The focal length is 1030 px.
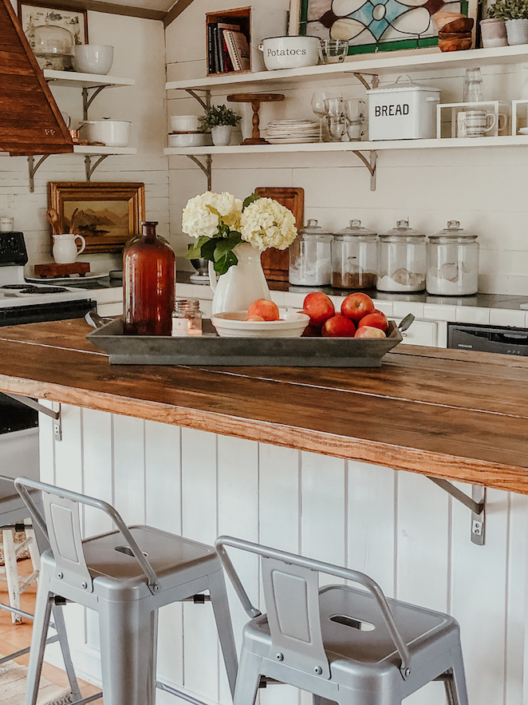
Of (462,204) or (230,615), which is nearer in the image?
(230,615)

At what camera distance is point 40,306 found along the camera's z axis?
456 cm

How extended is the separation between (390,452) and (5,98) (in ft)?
11.6

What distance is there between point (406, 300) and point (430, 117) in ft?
2.76

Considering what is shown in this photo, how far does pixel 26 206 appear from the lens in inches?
208

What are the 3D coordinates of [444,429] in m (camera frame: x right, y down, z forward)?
(0.30, 0.13, 1.72)

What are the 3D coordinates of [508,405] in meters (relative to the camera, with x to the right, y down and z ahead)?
(0.45, 0.10, 1.92)

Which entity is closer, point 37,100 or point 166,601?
point 166,601

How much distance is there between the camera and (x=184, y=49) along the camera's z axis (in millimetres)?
5813

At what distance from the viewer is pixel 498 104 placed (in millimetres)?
4447

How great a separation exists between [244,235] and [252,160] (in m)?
3.13

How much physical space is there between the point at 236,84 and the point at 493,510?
384cm

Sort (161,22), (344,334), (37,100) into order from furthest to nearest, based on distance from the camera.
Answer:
1. (161,22)
2. (37,100)
3. (344,334)

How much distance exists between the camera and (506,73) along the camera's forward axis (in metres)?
4.55

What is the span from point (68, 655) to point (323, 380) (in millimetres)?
998

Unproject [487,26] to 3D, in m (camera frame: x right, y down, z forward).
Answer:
(0.92, -1.34, 4.24)

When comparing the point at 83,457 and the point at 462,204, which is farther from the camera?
the point at 462,204

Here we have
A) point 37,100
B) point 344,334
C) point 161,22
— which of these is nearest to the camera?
point 344,334

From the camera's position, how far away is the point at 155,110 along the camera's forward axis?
19.3 feet

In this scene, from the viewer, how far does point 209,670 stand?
8.60ft

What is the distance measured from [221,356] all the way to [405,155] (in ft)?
9.35

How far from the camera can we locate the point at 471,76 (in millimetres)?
4545

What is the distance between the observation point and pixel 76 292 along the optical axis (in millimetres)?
4792
